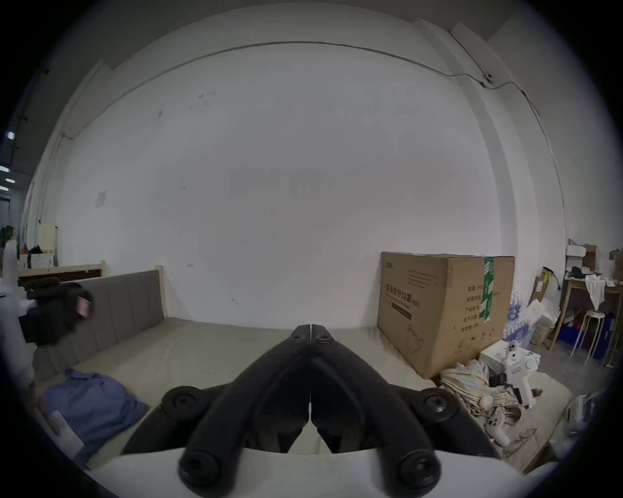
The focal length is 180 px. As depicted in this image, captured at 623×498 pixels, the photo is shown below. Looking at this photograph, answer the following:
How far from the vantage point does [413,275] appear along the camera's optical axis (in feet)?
2.439

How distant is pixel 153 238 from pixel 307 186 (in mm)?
1196

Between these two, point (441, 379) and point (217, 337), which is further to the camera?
point (217, 337)

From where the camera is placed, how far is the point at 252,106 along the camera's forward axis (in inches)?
42.05

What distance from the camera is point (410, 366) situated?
62.6 centimetres

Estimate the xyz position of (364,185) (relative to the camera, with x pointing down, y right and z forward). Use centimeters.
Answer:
(-40.3, 33.6, 109.4)

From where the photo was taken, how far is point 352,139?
1086 millimetres

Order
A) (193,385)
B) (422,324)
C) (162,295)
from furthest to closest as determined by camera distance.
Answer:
(162,295)
(422,324)
(193,385)

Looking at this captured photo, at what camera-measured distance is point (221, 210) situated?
3.516 feet

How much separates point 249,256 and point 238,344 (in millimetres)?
520

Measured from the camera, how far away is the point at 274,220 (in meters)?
1.083

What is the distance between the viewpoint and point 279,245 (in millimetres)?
1086

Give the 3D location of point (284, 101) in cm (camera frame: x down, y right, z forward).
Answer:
(-109.5, -20.4, 107.2)

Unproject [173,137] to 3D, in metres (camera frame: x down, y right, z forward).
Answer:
(-0.926, -1.144, 1.052)

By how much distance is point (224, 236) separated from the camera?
1073mm

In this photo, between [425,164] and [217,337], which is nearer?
[217,337]

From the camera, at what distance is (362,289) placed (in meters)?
1.108

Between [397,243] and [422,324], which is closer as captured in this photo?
[422,324]

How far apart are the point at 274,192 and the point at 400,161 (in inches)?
35.07

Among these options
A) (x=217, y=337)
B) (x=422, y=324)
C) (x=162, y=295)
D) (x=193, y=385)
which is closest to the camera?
(x=193, y=385)

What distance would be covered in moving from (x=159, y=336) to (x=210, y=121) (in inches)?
60.04

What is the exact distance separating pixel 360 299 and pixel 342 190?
2.265ft

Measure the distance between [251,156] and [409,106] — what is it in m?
1.344
